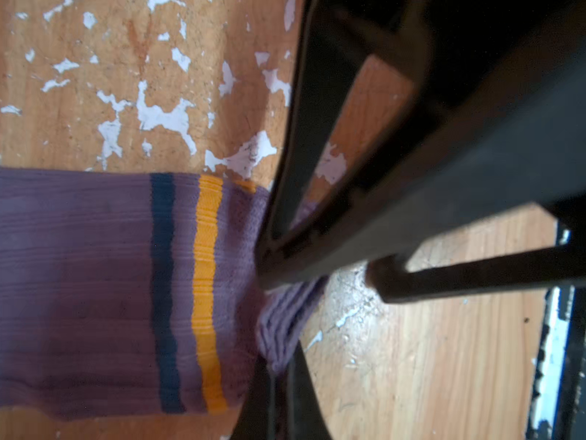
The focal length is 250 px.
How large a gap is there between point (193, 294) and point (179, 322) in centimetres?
1.2

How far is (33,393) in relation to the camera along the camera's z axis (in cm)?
9.6

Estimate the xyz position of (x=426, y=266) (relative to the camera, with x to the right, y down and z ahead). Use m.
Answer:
(0.061, 0.020, 0.119)

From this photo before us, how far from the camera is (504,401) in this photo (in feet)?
0.410

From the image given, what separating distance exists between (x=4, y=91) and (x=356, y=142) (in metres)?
0.159

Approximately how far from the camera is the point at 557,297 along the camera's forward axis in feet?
0.422

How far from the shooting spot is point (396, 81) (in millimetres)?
114

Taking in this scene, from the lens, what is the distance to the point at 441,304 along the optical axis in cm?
12.0

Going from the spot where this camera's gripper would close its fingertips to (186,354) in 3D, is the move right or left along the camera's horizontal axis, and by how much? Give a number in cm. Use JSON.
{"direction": "left", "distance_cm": 3.8}

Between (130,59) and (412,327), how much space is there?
17.2 centimetres

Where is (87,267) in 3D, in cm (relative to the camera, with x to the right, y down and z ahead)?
(-8.5, 1.8, 9.7)

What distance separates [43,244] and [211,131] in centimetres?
8.2

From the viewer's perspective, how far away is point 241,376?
10.7 centimetres

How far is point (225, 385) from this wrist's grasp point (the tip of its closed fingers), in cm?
3.1

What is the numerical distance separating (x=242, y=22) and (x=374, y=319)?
140 millimetres

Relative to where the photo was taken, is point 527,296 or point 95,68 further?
point 527,296

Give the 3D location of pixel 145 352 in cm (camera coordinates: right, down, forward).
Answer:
(-6.1, 5.1, 10.0)

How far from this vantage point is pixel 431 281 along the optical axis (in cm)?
9.3

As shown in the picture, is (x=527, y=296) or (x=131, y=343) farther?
(x=527, y=296)

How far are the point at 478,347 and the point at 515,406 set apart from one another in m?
0.032

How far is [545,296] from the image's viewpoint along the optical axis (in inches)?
5.01

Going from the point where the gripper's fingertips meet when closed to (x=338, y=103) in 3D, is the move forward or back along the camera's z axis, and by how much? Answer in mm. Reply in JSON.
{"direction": "back", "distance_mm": 33}

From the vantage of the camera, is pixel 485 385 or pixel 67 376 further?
pixel 485 385

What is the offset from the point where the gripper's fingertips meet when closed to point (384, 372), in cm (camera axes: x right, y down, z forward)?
(4.9, 1.8, 2.4)

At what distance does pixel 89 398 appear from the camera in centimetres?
9.9
